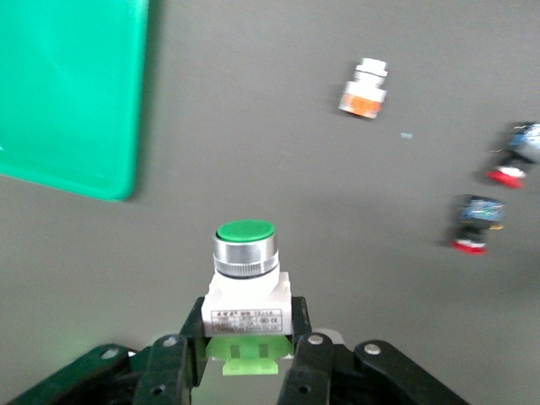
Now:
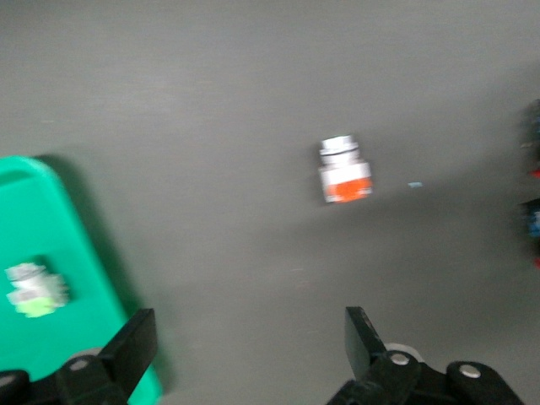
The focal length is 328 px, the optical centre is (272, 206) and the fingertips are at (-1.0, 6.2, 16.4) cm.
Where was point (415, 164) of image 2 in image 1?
[415, 119]
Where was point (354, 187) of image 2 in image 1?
[365, 106]
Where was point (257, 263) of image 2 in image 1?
[261, 132]
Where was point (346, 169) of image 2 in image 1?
[367, 88]
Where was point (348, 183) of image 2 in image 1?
[362, 100]
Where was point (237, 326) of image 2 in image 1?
[215, 175]
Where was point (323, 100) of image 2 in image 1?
[381, 29]
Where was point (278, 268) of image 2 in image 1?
[273, 144]
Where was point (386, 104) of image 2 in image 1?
[423, 59]
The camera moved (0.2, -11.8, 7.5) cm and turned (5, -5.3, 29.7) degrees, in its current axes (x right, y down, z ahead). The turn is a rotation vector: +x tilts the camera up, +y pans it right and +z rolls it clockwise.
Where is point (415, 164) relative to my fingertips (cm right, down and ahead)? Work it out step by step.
Same point in image 1: (415, 119)
Lens distortion: small
Without the rotation = (415, 119) rotated by (-5, 5.3, -29.7) degrees = (390, 78)
Shift in y = 78 - 164 = -86 px
Pixels from centre = 78 - 206 = -128 px
Depth = (focal length * move down - pixels from centre * move ahead) / shift = (328 * (-11.8) - (-128) * 7.5) / (-86) = (-3870.4 - (-960)) / (-86) = -2910.4 / (-86) = 33.8 cm
Right of the camera = (x - centre x) * depth / focal length = (415 - 272) * 33.8 / 328 = 14.7 cm
Down from the camera = (y - centre y) * depth / focal length = (164 - 206) * 33.8 / 328 = -4.3 cm
From the fingertips = (right, down, depth) - fingertips = (14.7, -4.3, 33.8) - (-1.0, 6.2, 16.4) = (15.7, -10.5, 17.4) cm
Would closing now pinch that exact spot? no
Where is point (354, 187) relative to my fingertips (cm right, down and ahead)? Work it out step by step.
Same point in image 1: (365, 106)
Lens distortion: small
Without the rotation = (365, 106) rotated by (-5, 5.3, -29.7) degrees = (339, 93)
Shift in y = 93 - 187 = -94 px
Pixels from centre = 93 - 206 = -113 px
Depth = (focal length * move down - pixels from centre * move ahead) / shift = (328 * (-11.8) - (-113) * 7.5) / (-94) = (-3870.4 - (-847.5)) / (-94) = -3022.9 / (-94) = 32.2 cm
Right of the camera = (x - centre x) * depth / focal length = (354 - 272) * 32.2 / 328 = 8.1 cm
Down from the camera = (y - centre y) * depth / focal length = (187 - 206) * 32.2 / 328 = -1.9 cm
From the fingertips = (right, down, depth) - fingertips = (8.1, -1.9, 32.2) - (-1.0, 6.2, 16.4) = (9.1, -8.1, 15.8) cm
Would closing now pinch that exact spot? no
